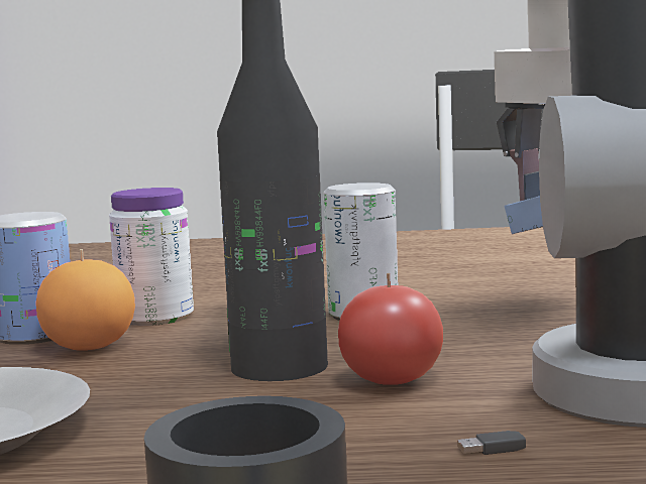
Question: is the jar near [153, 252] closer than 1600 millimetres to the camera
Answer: yes

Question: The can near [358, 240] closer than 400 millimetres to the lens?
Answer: no

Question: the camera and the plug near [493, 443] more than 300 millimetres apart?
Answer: yes

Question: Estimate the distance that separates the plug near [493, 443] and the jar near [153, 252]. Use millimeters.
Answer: 433

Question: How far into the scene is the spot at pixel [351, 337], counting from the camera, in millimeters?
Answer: 697

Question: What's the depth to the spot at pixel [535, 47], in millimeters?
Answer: 897

